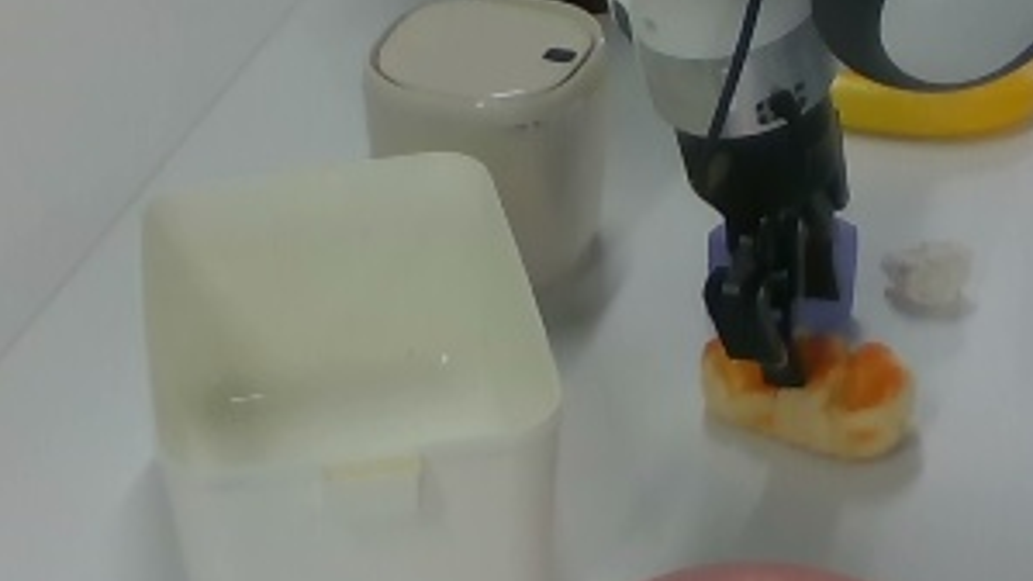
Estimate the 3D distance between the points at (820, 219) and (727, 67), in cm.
16.1
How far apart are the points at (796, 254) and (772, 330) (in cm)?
3.9
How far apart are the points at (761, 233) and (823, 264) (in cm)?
10.8
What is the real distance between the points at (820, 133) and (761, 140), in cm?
3.3
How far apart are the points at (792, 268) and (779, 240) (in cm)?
1.8
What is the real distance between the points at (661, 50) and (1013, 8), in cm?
17.8
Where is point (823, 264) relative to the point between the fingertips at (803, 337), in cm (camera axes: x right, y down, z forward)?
1.0, -3.8, -0.4
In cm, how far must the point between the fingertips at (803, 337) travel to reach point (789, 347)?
4.6
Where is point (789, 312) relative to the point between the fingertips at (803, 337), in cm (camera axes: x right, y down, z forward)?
-1.9, -1.3, -6.1
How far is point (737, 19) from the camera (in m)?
0.912
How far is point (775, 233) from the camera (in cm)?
101.3
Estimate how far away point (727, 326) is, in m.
1.021
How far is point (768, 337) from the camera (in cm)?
101.9
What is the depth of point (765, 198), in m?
0.988
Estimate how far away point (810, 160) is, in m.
0.980
